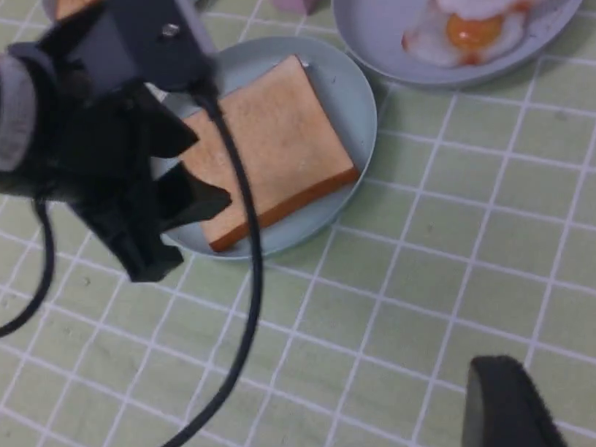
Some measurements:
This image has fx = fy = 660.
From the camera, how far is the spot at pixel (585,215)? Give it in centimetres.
40.4
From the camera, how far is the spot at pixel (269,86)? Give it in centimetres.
50.1
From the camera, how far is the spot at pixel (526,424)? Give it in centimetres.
8.9
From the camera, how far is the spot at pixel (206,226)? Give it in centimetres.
46.6
